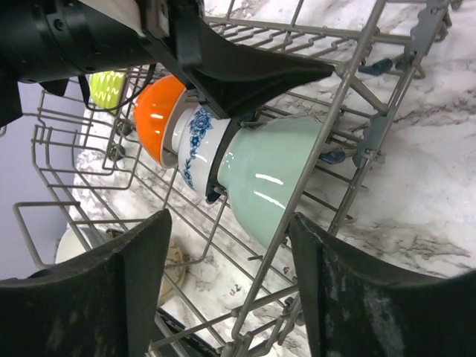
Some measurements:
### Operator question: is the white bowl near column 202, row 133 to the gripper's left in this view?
Yep

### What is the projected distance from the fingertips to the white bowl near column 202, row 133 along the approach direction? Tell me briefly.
I'd say 11.2 cm.

